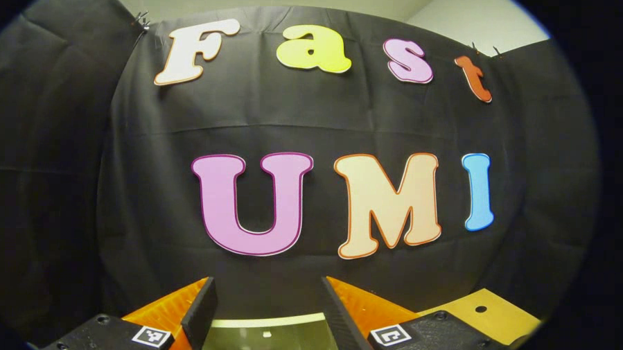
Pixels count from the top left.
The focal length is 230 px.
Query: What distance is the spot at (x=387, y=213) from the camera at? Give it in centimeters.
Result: 56.6 centimeters.
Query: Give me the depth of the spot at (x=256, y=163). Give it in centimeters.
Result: 52.8 centimeters.
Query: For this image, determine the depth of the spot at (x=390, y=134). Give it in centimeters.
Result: 59.2 centimeters.
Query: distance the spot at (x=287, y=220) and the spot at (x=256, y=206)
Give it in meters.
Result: 0.088 meters.
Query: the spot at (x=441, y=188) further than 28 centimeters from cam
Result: Yes.
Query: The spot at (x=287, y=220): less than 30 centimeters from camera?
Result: No.
